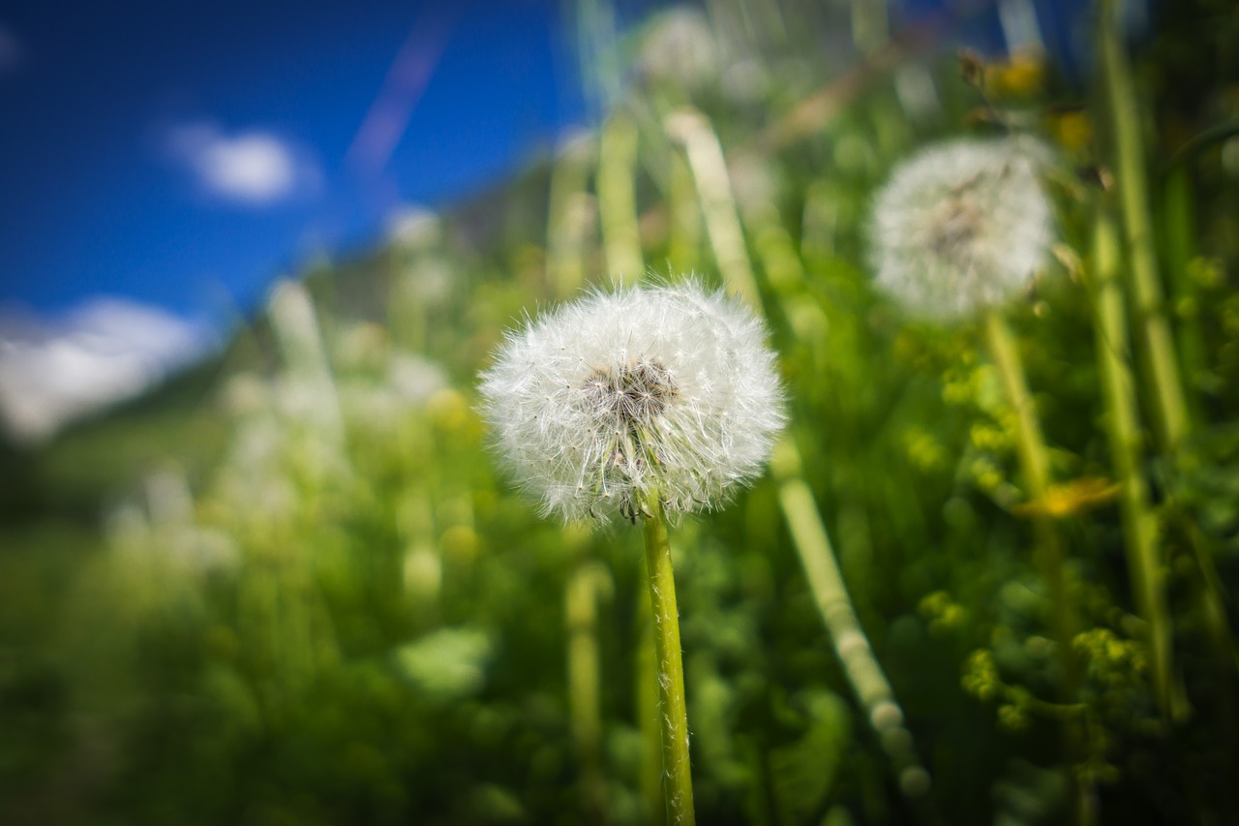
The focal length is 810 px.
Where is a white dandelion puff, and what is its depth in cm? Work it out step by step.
Pixel: (635, 402)
Edge pixels: (488, 419), (778, 382)
Size in the image = √((778 − 488)² + (419 − 382)²) = 292 px
True size ≈ 4.3 cm
Distance = focal length × true size / size in the image = 810 × 4.3 / 292 = 11.9 cm
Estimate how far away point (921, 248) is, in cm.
18.1
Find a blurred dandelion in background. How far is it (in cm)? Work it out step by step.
Pixel: (963, 226)
Edge pixels: (889, 292), (1047, 148)
Size in the image = √((1047 − 889)² + (292 − 148)²) = 214 px
True size ≈ 4.7 cm
Distance = focal length × true size / size in the image = 810 × 4.7 / 214 = 17.8 cm
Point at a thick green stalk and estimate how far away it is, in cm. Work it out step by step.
Pixel: (792, 464)
Edge pixels: (688, 111), (911, 796)
Size in the image = √((911 − 688)² + (796 − 111)²) = 720 px
True size ≈ 15.9 cm
Distance = focal length × true size / size in the image = 810 × 15.9 / 720 = 17.9 cm
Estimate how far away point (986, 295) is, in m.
0.17
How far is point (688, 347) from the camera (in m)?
0.12
